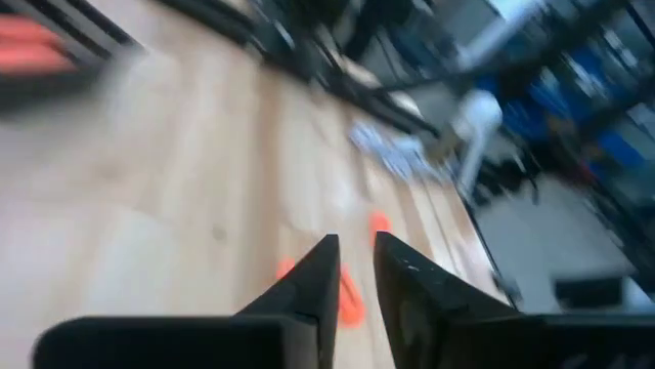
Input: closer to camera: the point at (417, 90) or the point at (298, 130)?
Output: the point at (298, 130)
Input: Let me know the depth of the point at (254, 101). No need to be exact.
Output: 42 centimeters
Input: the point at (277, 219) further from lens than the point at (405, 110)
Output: no
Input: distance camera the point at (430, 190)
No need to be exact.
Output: 55 centimeters
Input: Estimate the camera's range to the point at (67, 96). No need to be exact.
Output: 26 centimeters
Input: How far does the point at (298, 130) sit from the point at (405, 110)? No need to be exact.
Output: 31 centimeters
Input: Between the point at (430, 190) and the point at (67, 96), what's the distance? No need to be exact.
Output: 48 centimeters
